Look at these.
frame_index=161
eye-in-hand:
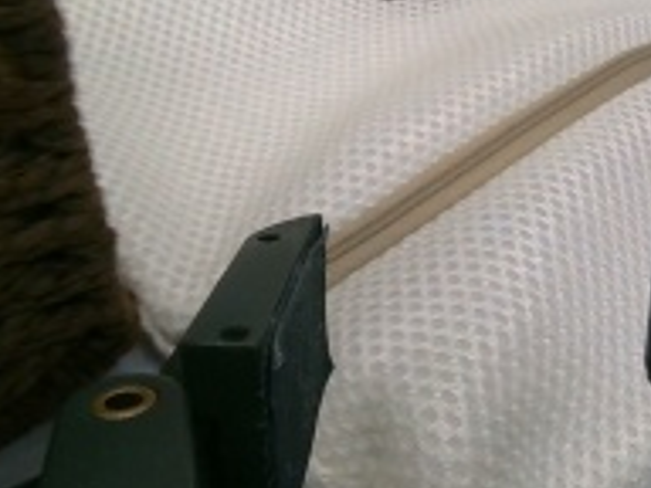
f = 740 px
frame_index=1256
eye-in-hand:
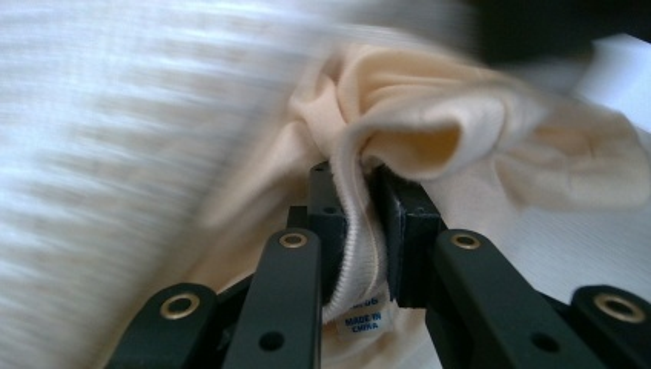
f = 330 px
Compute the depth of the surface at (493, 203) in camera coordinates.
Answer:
6.2 inches
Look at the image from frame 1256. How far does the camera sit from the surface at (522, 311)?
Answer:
2.0 inches
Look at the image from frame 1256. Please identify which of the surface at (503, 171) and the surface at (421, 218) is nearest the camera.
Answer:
the surface at (421, 218)
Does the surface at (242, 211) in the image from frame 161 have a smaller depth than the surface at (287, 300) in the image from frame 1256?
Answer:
no
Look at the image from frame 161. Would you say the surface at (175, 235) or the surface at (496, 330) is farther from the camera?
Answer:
the surface at (175, 235)
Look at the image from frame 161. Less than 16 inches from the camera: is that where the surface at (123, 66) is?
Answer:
yes
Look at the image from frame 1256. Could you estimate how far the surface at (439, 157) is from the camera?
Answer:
4.0 inches
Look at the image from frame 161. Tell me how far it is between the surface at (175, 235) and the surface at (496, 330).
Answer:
3.1 inches
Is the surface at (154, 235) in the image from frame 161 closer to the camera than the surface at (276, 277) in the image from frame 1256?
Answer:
no
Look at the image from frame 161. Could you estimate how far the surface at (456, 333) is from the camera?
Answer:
5.9 inches
